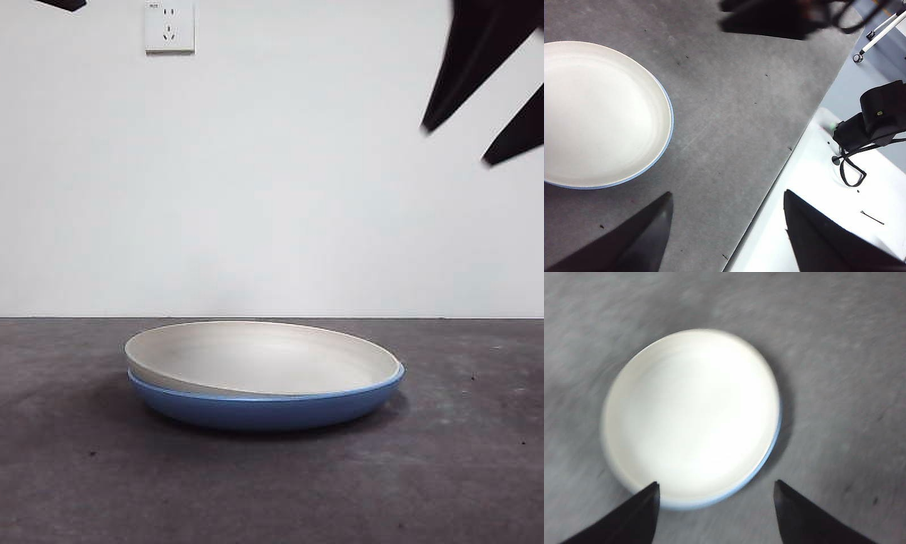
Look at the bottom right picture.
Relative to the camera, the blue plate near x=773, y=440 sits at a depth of 27.5 cm.
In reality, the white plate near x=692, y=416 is 21.8 cm wide.
